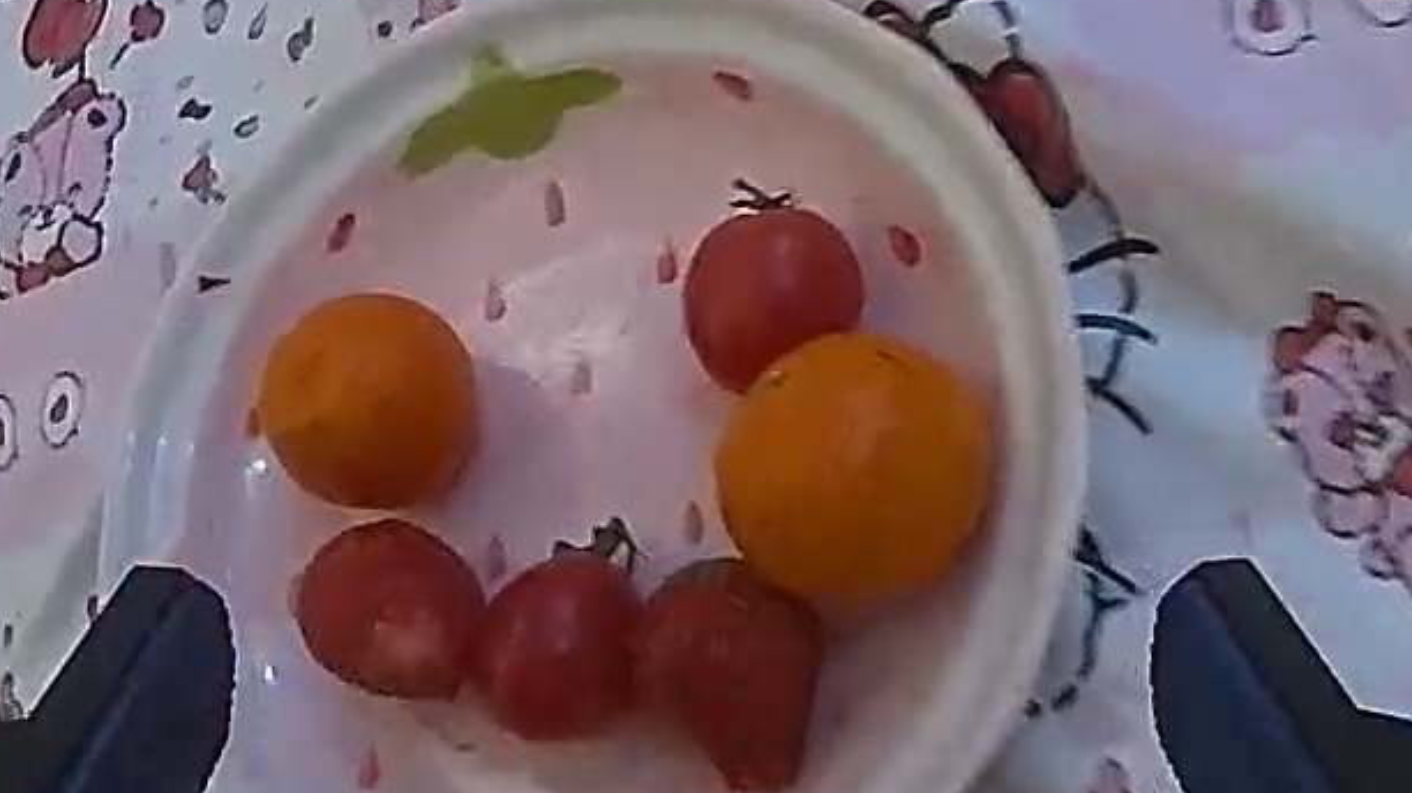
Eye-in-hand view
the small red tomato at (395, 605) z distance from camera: 24cm
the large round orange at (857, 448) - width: 4cm
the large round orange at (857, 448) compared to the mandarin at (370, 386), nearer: The large round orange
